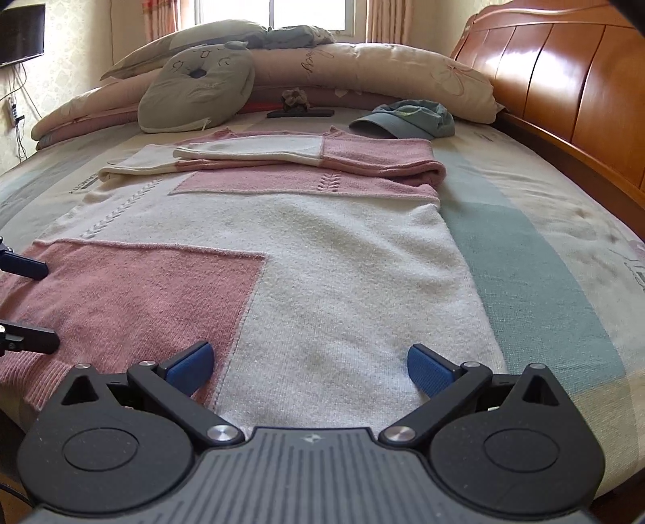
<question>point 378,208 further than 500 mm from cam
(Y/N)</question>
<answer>N</answer>
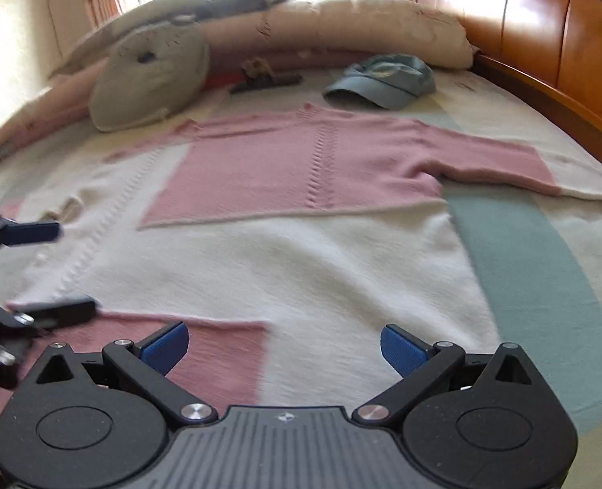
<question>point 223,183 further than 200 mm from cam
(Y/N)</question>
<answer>Y</answer>
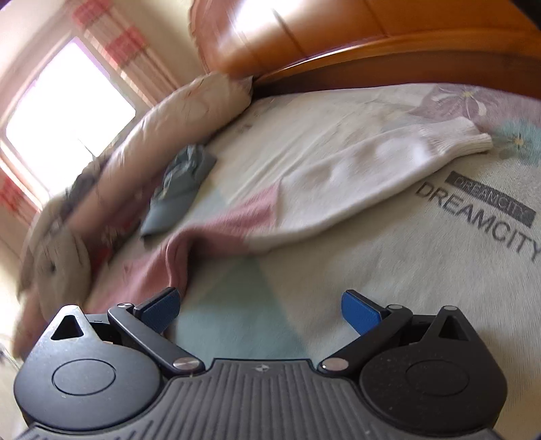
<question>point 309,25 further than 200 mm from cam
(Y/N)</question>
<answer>Y</answer>
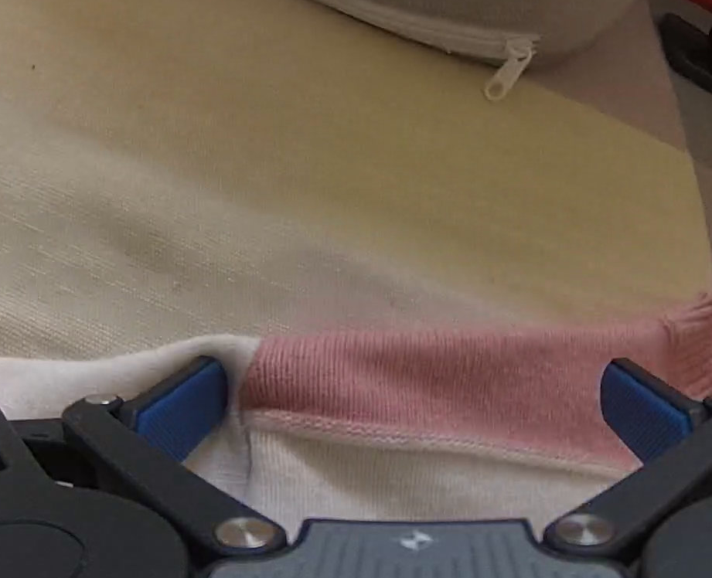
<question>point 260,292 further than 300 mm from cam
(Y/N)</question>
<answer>N</answer>
